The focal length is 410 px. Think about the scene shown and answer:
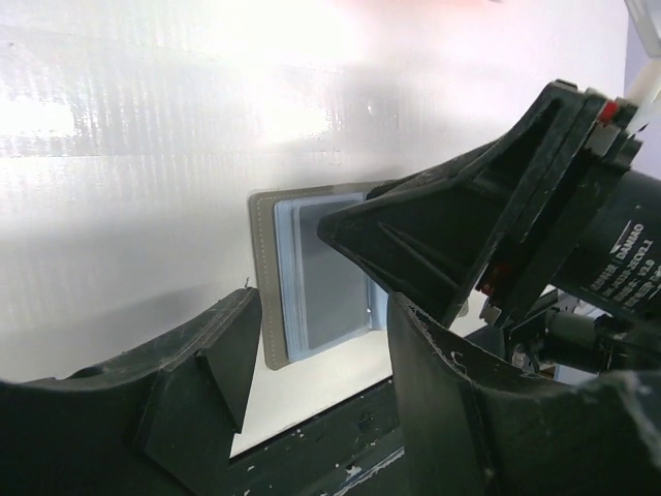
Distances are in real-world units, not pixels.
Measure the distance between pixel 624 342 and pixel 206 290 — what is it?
1.356 ft

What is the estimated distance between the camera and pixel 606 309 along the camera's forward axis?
164 millimetres

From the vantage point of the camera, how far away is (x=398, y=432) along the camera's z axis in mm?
322

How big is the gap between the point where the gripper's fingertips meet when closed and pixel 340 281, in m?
0.108

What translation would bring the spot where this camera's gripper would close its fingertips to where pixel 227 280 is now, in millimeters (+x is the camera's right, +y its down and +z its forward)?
(-53, -1, 66)

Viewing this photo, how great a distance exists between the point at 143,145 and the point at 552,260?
17.9 centimetres

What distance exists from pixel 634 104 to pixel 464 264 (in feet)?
0.266

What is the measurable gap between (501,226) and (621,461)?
12.2 cm

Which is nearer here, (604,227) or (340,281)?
(604,227)

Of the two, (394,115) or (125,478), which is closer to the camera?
(125,478)

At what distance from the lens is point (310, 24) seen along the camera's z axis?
0.233 m

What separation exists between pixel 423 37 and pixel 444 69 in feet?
0.104

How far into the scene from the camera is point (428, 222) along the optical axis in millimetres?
172

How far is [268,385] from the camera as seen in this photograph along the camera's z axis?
23.9cm

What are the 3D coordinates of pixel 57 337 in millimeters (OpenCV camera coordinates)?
(-117, 36, 168)

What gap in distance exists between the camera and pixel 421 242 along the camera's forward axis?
17.6 centimetres

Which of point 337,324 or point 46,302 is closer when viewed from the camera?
point 46,302

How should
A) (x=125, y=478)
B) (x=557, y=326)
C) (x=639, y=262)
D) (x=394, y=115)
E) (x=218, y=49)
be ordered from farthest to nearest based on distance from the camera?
(x=557, y=326), (x=394, y=115), (x=218, y=49), (x=639, y=262), (x=125, y=478)

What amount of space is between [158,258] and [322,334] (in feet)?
0.360

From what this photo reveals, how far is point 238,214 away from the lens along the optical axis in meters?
0.215

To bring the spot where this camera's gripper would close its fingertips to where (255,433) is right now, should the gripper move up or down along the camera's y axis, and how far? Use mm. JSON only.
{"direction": "down", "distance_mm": 91}

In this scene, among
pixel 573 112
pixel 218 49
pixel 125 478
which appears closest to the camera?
pixel 125 478

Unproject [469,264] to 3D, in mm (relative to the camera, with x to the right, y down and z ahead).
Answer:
(55, 5, 166)

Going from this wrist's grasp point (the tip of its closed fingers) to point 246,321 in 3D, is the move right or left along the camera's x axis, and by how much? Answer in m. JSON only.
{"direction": "left", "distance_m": 0.023}

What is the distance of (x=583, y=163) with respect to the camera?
13.9 cm

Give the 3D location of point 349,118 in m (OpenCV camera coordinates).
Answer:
(0.009, -0.086, 0.259)

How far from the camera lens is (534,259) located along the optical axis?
6.11 inches
